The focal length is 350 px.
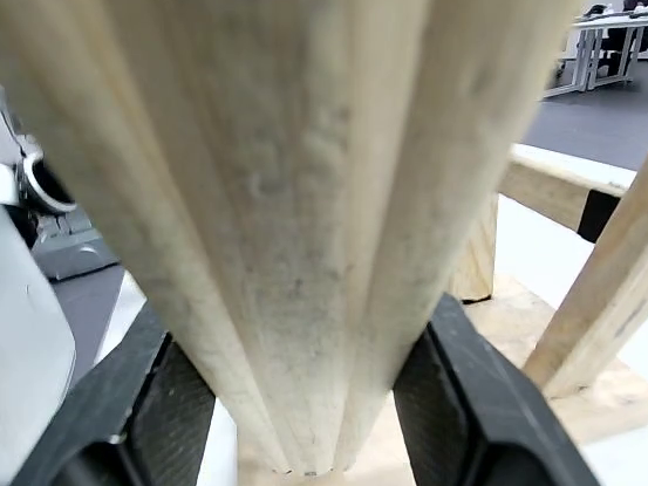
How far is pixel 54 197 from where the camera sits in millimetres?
386

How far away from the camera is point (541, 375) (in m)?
0.194

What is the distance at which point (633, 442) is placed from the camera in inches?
8.03

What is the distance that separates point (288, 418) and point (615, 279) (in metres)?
0.138

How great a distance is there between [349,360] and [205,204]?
1.56 inches

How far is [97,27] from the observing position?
0.103 feet

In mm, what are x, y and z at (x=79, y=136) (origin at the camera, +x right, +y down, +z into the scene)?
(-26, -11, 37)

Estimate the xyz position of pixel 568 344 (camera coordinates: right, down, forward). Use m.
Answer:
(0.118, 0.049, 0.175)

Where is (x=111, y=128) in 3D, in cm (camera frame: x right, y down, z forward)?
(-2.2, -1.2, 3.7)

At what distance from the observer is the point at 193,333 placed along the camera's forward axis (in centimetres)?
5.8

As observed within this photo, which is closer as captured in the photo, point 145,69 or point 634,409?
point 145,69

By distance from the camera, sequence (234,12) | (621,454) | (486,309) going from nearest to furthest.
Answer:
(234,12)
(621,454)
(486,309)

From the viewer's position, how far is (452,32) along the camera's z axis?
0.113ft

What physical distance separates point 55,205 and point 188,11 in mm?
457

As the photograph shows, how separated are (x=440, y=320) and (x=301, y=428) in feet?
0.156

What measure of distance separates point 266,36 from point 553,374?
0.216 meters

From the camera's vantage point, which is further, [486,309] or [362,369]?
[486,309]

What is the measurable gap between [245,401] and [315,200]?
0.053m

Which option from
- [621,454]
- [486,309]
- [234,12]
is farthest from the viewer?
[486,309]

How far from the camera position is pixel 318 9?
0.102 ft

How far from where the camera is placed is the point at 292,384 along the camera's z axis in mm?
69

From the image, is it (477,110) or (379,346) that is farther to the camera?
(379,346)

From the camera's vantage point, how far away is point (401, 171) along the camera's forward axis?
0.043 meters
